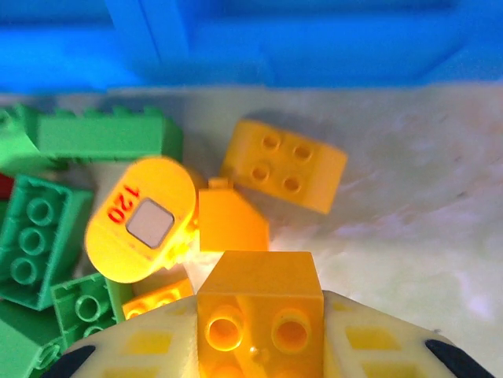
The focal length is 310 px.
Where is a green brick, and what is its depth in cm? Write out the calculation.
Location: (45, 220)
Edge pixels: (25, 305), (55, 182)
Size in the image = √((55 - 25)² + (305 - 182)²) = 127 px
Real size ≈ 6.4 cm
Depth = focal length · real size / size in the image = 310 · 6.4 / 127 = 15.6 cm
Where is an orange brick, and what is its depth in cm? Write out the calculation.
Location: (261, 298)
Edge pixels: (198, 314), (322, 314)
Size in the image = 322 - 198 = 124 px
Real size ≈ 3.1 cm
Depth = focal length · real size / size in the image = 310 · 3.1 / 124 = 7.8 cm
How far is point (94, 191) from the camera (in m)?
0.178
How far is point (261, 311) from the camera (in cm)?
7.7
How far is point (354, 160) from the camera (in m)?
0.165
